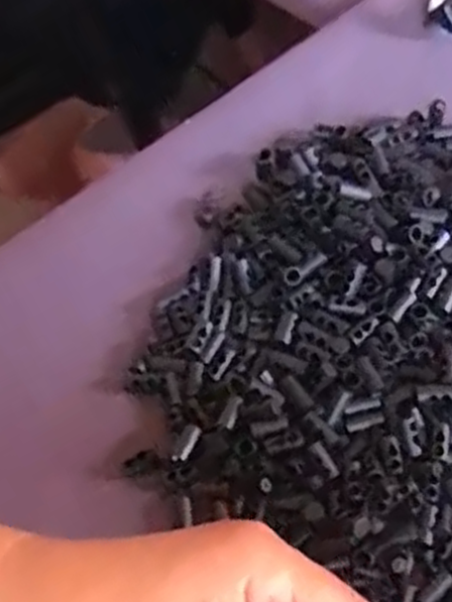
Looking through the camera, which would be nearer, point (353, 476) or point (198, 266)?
point (353, 476)

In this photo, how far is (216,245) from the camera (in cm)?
40.3

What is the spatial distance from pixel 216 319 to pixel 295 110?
5.64 inches

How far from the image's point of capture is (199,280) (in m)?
0.40

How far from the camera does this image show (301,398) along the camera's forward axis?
350mm

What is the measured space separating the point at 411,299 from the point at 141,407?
14.2cm

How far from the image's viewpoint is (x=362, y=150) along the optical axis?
0.41 metres

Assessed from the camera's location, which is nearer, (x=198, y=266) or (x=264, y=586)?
(x=264, y=586)

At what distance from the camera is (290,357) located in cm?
36.0

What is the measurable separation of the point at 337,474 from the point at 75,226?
0.20 meters

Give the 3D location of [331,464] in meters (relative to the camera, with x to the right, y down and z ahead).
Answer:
(0.047, 0.073, 0.329)

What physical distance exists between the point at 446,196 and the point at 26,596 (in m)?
0.28

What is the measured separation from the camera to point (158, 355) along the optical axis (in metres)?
0.38

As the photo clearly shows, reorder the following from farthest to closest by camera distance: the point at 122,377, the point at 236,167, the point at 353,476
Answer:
1. the point at 236,167
2. the point at 122,377
3. the point at 353,476

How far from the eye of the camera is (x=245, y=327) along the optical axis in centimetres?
38.0

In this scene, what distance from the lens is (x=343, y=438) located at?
341 mm

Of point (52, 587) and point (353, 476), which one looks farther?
point (353, 476)

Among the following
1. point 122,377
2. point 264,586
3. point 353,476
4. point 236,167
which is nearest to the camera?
point 264,586

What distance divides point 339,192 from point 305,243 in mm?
32

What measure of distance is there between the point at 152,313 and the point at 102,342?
0.097ft

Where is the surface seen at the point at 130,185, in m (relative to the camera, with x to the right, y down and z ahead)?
(-0.051, -0.061, 0.429)

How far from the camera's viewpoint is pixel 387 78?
0.47 meters

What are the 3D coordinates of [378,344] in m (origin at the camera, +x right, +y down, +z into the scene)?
(0.074, 0.021, 0.359)
